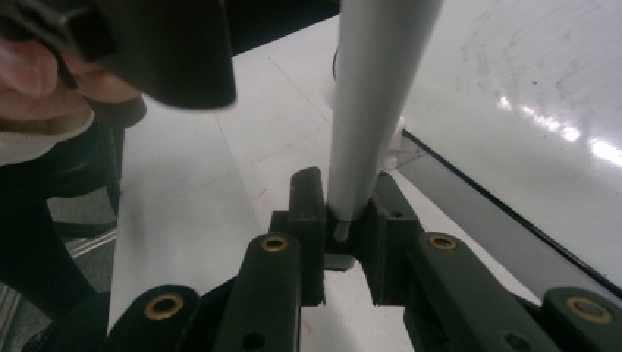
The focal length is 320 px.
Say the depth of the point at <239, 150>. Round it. around 0.29 m
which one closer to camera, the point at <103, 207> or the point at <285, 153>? the point at <285, 153>
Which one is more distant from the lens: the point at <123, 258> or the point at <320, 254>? the point at <123, 258>
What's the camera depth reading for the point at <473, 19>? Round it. around 0.19 m
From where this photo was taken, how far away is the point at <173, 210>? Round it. around 0.26 m
